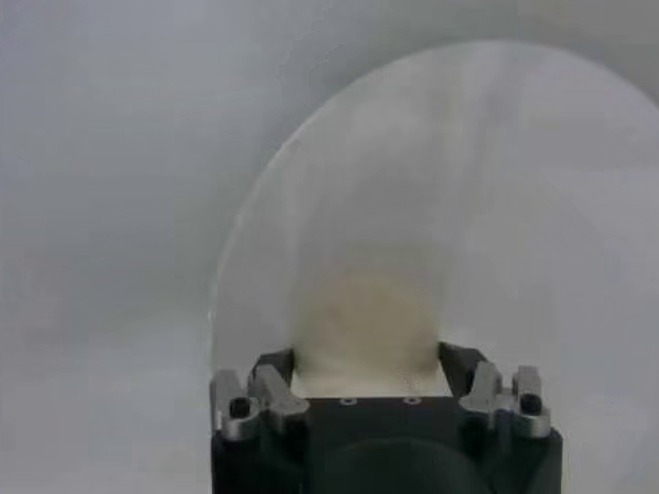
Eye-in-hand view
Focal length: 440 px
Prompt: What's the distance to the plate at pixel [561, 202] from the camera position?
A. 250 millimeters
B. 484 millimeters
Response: A

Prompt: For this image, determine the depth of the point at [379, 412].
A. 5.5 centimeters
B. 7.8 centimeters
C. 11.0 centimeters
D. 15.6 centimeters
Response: D

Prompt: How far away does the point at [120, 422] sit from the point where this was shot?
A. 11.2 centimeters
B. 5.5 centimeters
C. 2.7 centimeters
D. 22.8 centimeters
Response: D

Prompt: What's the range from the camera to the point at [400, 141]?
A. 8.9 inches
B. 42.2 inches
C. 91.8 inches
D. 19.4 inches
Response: A

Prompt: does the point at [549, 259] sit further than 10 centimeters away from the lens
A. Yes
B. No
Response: A

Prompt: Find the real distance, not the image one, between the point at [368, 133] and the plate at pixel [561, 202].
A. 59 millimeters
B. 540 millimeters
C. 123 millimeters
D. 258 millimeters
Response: C

